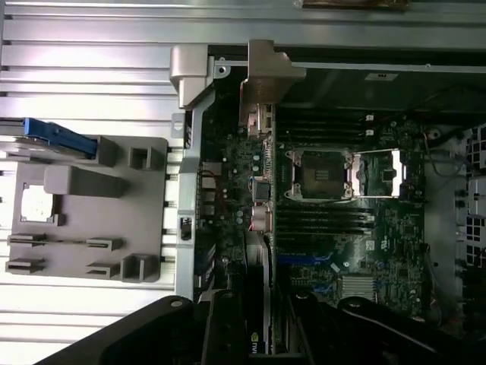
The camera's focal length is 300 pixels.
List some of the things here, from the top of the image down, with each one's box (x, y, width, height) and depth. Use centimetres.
open computer chassis: [172, 41, 314, 312]; 41.2 cm
green computer motherboard: [200, 93, 230, 223]; 41.1 cm
silver CPU chip: [21, 184, 33, 38]; 41.6 cm
silver heat sink: [341, 275, 35, 26]; 40.2 cm

